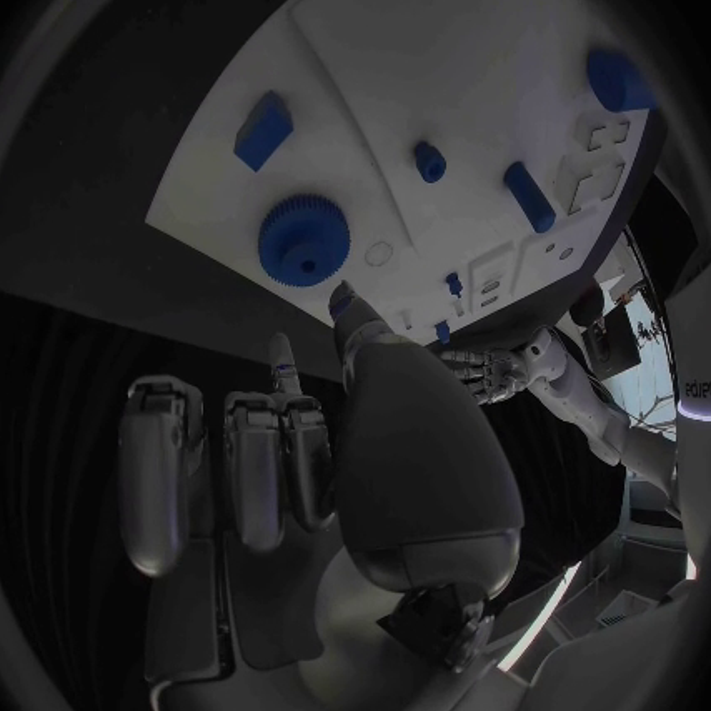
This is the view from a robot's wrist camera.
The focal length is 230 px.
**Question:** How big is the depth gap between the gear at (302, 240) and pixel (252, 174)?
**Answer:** 2.5 cm

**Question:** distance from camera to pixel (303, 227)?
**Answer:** 12.3 cm

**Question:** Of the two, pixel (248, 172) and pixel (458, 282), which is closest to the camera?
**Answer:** pixel (248, 172)

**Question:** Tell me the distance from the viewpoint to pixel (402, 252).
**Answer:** 18.2 cm

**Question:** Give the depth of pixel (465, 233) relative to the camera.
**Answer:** 17.7 cm

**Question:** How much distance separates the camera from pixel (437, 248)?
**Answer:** 18.8 cm

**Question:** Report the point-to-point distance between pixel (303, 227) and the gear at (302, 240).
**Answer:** 0.7 cm

